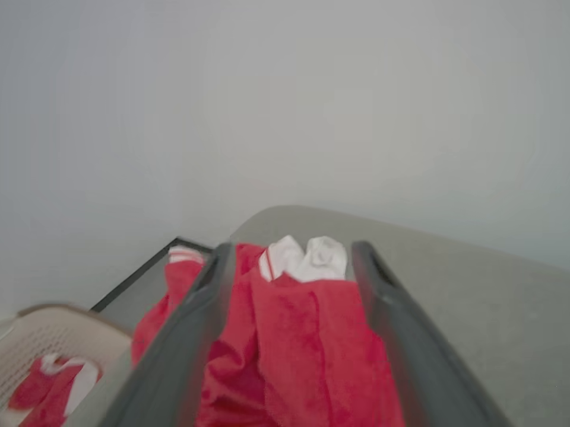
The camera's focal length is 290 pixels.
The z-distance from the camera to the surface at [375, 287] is 3.1 inches.
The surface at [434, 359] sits 2.3 inches from the camera.
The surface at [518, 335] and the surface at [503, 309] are 1.4 inches apart.
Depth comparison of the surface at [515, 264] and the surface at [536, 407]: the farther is the surface at [515, 264].
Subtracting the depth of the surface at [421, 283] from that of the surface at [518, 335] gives -2.4 inches.
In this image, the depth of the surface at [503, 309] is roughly 12.5 inches.
